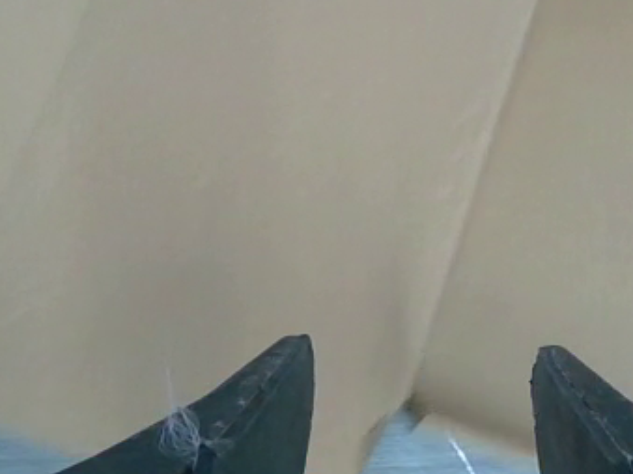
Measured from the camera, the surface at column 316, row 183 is twenty-eight centimetres away.
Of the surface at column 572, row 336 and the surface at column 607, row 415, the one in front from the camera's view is the surface at column 607, row 415.
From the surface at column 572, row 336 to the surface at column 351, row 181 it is fourteen centimetres.
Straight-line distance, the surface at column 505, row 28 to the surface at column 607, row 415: twenty-two centimetres.
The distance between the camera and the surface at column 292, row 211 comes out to twenty-eight centimetres.
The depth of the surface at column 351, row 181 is twenty-eight centimetres.
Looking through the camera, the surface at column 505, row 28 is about twenty-nine centimetres away.
